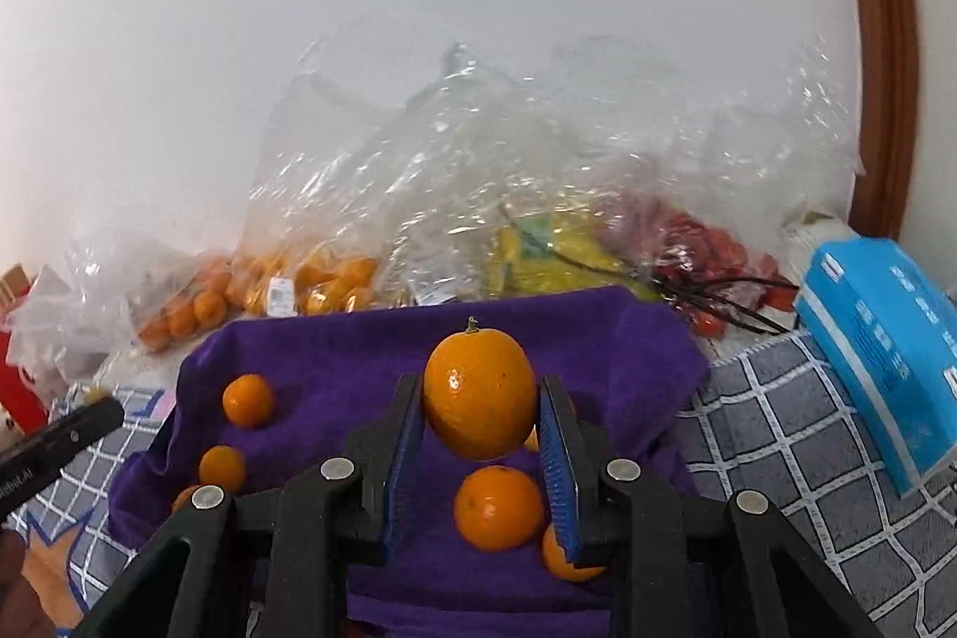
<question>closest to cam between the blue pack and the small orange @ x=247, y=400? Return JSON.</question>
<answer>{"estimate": "blue pack"}</answer>
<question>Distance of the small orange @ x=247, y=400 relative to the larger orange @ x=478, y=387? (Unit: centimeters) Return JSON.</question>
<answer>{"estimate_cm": 23.8}</answer>
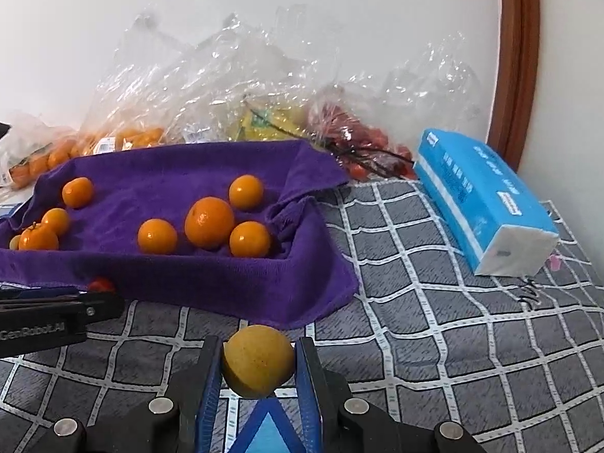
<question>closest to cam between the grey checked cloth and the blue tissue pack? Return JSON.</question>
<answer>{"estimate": "grey checked cloth"}</answer>
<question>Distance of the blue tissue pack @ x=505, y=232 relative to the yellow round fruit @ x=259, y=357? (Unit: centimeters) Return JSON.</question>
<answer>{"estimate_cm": 19.8}</answer>
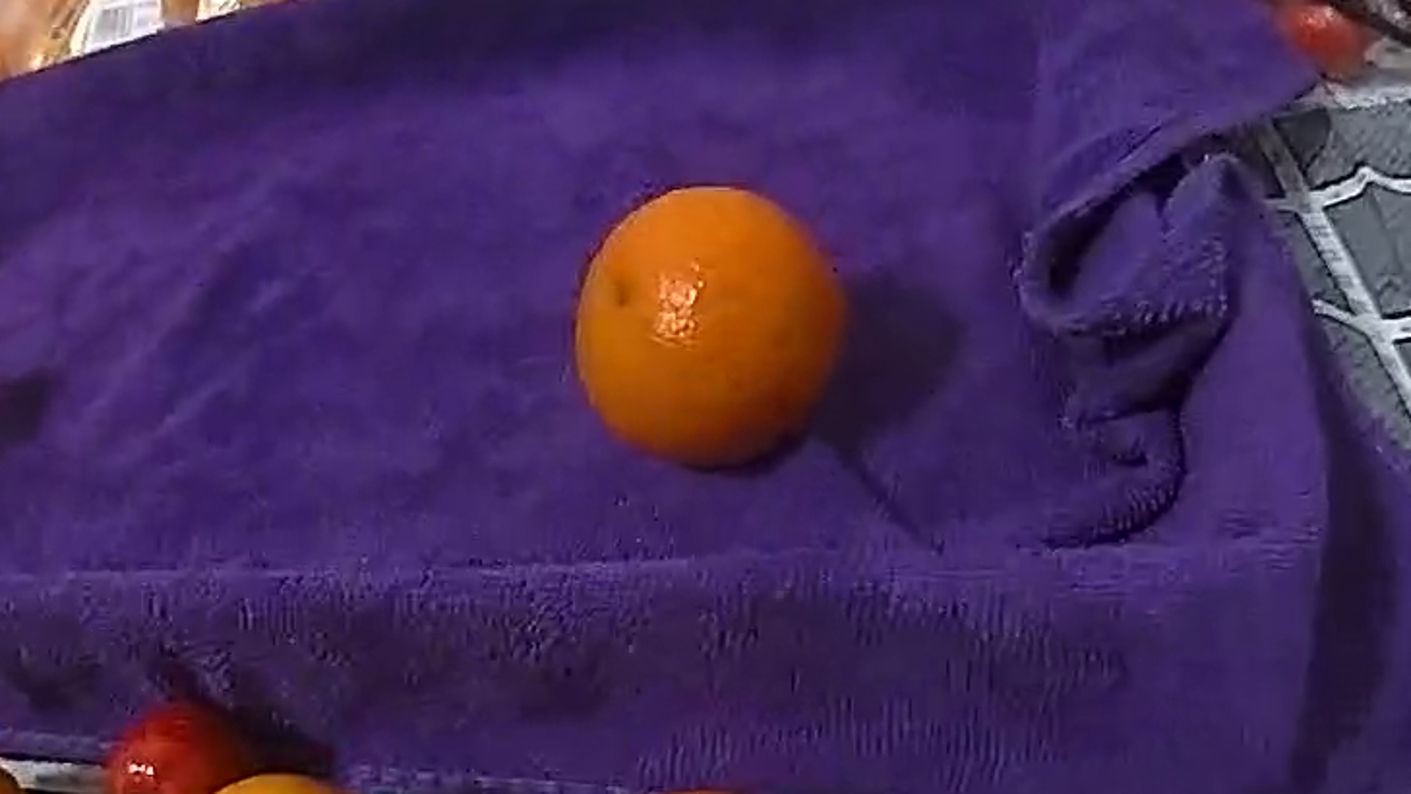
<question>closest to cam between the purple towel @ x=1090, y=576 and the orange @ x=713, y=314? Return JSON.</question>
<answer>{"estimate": "purple towel"}</answer>
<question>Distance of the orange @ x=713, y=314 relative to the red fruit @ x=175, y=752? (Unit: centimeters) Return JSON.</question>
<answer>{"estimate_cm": 9.6}</answer>
